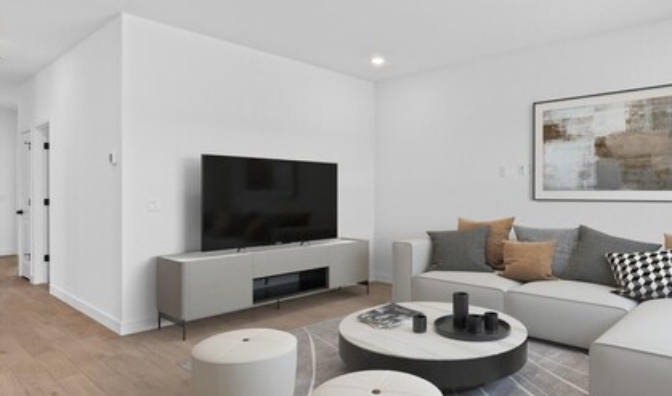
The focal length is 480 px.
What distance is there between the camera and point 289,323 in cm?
424

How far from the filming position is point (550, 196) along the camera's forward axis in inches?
174

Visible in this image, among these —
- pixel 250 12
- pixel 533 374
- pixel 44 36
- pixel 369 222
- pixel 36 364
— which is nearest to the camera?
pixel 533 374

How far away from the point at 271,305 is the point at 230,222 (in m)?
1.04

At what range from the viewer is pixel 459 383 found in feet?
7.79

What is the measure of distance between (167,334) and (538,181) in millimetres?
3606

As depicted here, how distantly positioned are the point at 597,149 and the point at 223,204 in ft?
11.0

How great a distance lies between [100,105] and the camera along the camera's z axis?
4493 millimetres

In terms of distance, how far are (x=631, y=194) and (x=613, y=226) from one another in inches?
12.2

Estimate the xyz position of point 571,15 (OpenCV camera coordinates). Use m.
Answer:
(1.89, -1.45, 3.78)

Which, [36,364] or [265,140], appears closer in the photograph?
[36,364]

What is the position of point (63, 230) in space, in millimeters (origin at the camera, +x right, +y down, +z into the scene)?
(-2748, 353, 5281)

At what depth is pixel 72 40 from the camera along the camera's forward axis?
4.91 meters

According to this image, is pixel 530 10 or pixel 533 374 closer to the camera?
pixel 533 374

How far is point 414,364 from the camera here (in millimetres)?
2403

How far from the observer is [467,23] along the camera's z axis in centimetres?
408

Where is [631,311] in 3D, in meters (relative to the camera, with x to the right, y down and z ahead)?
(1.90, 0.73, 2.85)

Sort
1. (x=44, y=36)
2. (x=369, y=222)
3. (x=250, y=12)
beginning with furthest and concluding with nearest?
(x=369, y=222), (x=44, y=36), (x=250, y=12)

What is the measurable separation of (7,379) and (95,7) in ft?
8.93

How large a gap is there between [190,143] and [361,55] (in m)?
1.93

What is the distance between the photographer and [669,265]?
125 inches

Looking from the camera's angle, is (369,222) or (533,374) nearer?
(533,374)

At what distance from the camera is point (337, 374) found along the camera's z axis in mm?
2953
